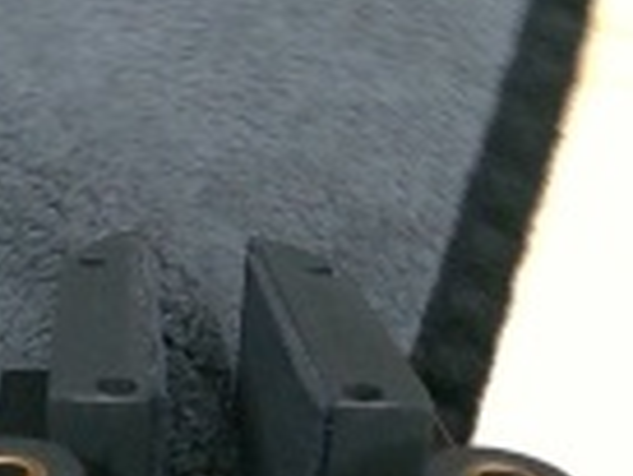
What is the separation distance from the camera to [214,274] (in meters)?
0.105

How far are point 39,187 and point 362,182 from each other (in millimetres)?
36

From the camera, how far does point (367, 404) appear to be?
0.239 ft

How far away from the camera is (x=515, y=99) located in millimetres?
142

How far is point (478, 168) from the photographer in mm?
132

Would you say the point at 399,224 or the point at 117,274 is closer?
the point at 117,274

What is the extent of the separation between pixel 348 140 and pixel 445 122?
2.2 cm

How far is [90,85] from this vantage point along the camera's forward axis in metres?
0.119

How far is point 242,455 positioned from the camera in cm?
9.6

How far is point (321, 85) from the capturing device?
125 mm

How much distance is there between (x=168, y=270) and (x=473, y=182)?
0.142ft

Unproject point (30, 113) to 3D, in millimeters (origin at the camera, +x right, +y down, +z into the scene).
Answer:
(-33, -15, 114)

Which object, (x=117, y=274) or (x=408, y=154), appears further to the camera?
(x=408, y=154)

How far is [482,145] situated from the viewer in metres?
0.136

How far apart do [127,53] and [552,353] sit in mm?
63

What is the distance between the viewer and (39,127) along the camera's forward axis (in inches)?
4.43

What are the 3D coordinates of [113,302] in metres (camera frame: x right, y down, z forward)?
(-0.018, 0.006, 0.085)

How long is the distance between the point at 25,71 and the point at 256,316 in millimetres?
48

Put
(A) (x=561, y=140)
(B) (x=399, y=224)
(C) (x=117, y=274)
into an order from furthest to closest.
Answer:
1. (A) (x=561, y=140)
2. (B) (x=399, y=224)
3. (C) (x=117, y=274)

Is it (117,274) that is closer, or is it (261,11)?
(117,274)

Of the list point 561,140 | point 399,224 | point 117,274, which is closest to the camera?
point 117,274

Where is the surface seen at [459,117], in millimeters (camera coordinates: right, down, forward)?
(18, -15, 138)
